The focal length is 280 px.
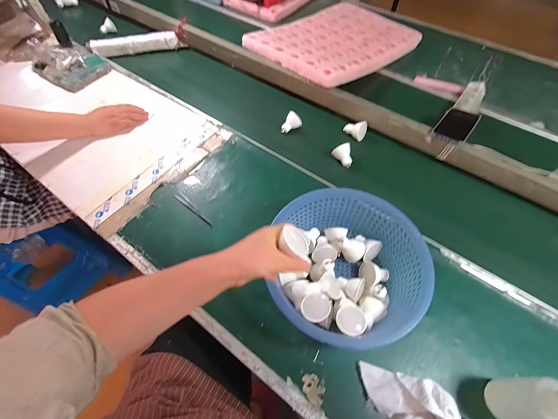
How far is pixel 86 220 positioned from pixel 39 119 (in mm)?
275

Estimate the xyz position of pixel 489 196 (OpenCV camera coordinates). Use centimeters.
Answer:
(53.0, -3.2, 72.6)

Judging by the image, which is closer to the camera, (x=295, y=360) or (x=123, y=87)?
(x=295, y=360)

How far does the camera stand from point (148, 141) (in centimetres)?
74.8

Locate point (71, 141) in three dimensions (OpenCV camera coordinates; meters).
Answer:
(-0.555, -0.182, 0.732)

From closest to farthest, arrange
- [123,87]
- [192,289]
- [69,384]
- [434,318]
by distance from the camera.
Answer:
[69,384] → [192,289] → [434,318] → [123,87]

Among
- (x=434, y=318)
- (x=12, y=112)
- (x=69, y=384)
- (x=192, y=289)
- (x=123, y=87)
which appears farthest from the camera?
(x=123, y=87)

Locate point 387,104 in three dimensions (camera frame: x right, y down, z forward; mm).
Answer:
(363, -350, 956)

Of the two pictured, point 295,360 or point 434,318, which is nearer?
point 295,360

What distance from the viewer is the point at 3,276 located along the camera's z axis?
0.878 meters

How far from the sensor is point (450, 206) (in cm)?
78.5

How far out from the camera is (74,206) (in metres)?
0.620

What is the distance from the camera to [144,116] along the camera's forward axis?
2.608 ft

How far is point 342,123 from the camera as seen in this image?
796mm

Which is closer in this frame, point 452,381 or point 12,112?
point 452,381

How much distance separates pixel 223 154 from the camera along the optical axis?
734 millimetres

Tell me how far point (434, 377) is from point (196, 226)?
0.520 metres

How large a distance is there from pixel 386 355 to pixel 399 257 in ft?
0.563

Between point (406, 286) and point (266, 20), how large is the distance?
1146 mm

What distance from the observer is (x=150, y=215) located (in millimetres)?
627

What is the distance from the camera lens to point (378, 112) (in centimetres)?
74.9

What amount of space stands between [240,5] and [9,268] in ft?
4.214

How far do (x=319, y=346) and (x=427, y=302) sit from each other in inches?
7.51
